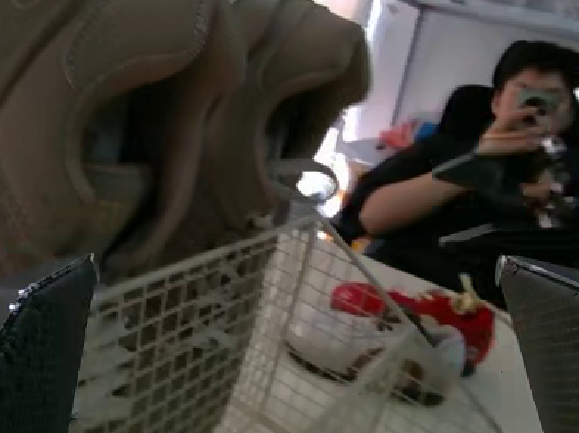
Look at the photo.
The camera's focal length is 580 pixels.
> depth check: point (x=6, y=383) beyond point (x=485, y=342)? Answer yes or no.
no
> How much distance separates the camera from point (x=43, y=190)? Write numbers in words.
seventeen centimetres
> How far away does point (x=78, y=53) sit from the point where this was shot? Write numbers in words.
seventeen centimetres
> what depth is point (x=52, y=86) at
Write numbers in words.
sixteen centimetres
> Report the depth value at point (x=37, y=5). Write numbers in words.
seventeen centimetres
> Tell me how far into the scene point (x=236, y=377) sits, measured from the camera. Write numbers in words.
thirty-four centimetres
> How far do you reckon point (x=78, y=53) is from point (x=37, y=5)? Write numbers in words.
two centimetres
